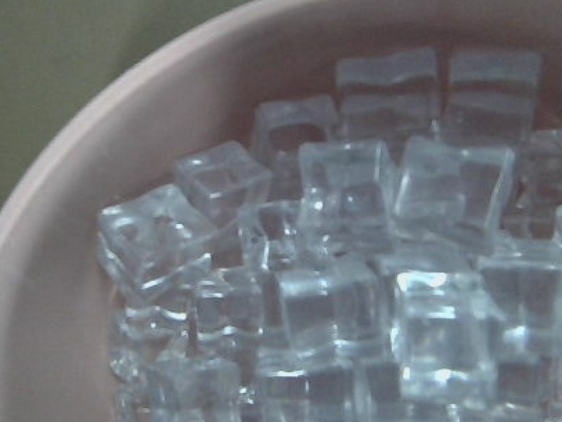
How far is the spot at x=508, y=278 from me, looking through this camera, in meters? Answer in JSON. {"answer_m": 0.161}
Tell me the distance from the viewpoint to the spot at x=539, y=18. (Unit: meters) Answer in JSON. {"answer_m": 0.129}
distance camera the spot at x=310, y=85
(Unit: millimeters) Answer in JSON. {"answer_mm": 165}
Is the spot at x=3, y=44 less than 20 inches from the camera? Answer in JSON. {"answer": true}
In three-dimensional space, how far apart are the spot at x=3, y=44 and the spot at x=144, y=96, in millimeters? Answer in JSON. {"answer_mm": 115}
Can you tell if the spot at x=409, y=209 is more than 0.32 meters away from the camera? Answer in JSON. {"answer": false}
